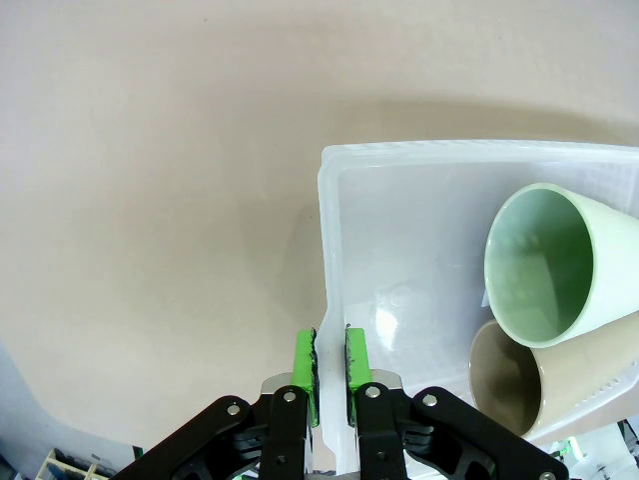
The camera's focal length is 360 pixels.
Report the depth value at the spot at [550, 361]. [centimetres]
Somewhere near 16.3 cm.

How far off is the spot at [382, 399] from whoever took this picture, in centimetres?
That's 9.9 cm.

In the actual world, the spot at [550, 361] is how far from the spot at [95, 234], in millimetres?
I get 299 mm.

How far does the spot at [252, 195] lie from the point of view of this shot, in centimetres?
About 22.9 cm.

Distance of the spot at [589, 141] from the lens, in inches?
It's 8.9 in away.

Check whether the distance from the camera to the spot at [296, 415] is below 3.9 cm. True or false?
False

